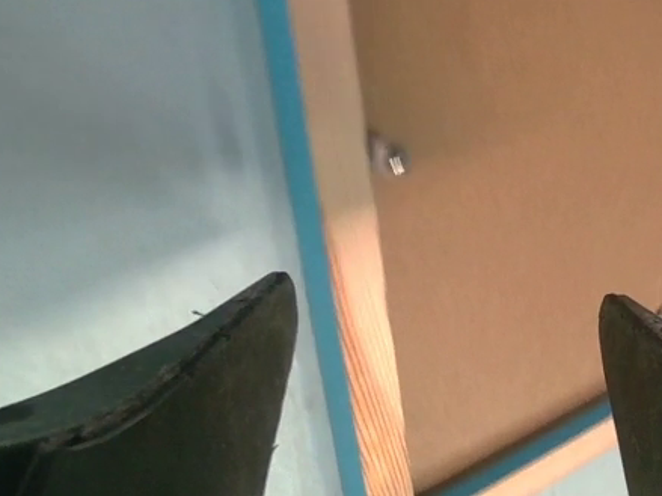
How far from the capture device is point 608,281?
23.3 cm

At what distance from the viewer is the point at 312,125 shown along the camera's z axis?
15.4 cm

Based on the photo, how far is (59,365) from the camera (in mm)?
165

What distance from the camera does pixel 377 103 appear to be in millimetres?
172

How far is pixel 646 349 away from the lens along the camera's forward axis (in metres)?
0.106

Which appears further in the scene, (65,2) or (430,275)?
(430,275)

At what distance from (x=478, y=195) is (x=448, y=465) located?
95 millimetres

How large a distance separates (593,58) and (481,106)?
0.047 m

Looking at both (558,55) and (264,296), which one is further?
(558,55)

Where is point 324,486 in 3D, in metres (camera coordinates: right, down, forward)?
(-0.001, 0.075, 0.208)

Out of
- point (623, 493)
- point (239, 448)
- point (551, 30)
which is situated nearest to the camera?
point (239, 448)

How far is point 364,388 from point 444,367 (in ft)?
0.134

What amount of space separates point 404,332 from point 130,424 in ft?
0.413

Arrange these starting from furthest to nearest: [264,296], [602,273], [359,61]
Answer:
[602,273] > [359,61] > [264,296]

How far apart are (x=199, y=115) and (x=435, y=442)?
129mm

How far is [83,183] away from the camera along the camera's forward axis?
0.155 meters

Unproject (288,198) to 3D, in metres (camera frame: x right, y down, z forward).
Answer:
(-0.010, -0.013, 0.176)

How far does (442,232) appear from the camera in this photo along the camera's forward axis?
19.3cm

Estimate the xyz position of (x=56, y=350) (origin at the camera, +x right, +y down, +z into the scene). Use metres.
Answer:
(-0.062, 0.024, 0.164)

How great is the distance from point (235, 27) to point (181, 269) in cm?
6.0

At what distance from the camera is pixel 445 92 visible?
17.9 cm

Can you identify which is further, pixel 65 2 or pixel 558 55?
pixel 558 55

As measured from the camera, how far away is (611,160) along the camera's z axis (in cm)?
21.4
